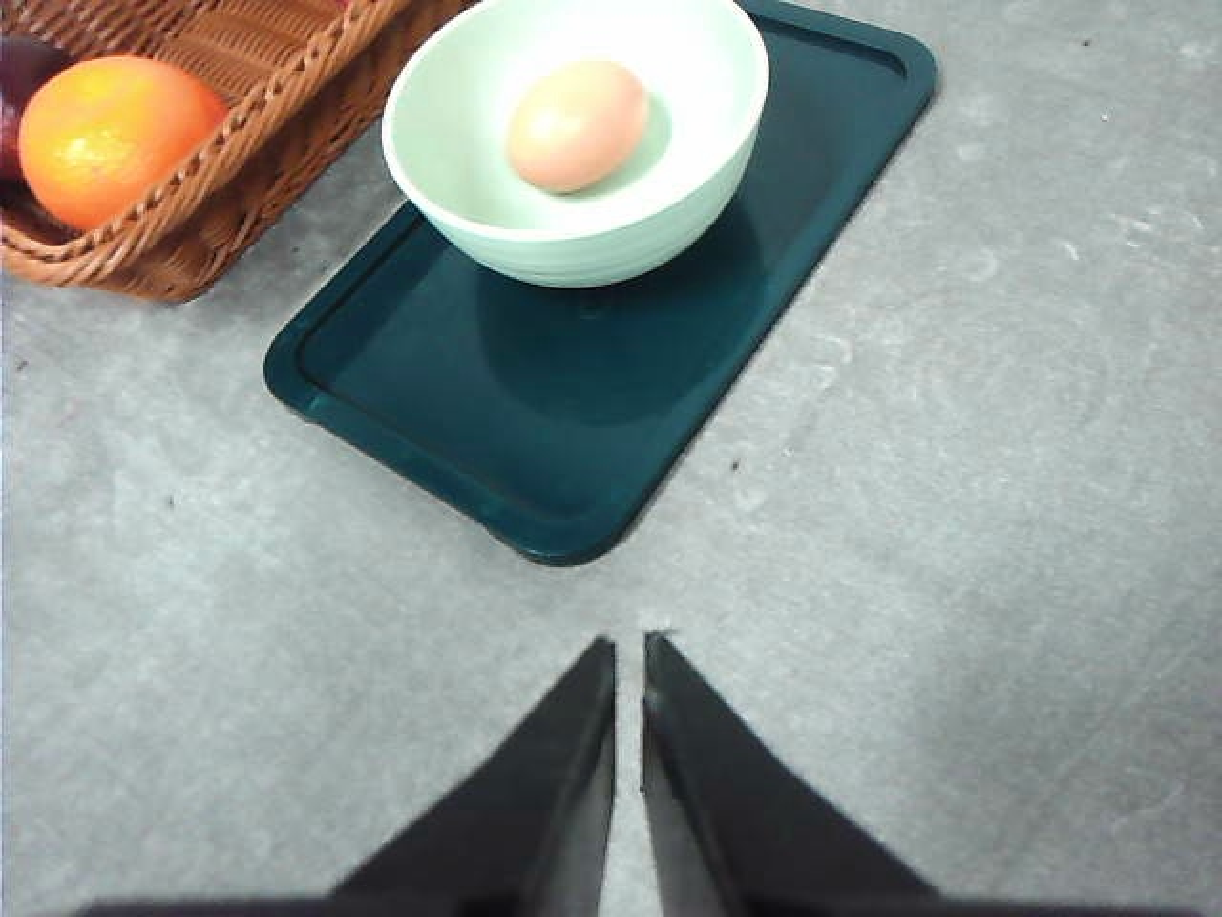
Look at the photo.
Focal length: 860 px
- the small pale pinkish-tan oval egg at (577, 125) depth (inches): 13
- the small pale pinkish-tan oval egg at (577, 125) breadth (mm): 58
